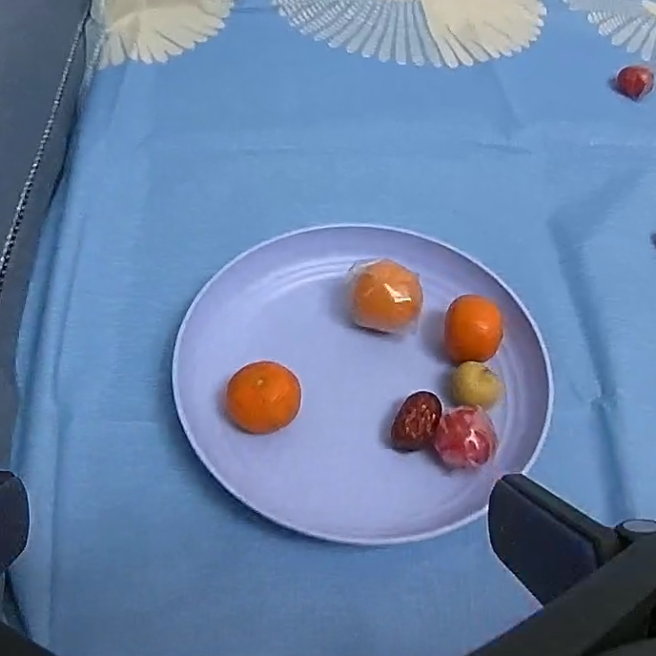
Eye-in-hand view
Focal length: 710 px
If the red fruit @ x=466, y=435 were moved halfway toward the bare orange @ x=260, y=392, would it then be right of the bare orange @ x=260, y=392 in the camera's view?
yes
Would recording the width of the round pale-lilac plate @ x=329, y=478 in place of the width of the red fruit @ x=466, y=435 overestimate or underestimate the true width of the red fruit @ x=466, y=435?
overestimate
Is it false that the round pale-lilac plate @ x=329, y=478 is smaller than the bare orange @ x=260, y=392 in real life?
yes
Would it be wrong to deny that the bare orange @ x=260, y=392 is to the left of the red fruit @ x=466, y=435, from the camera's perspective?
yes
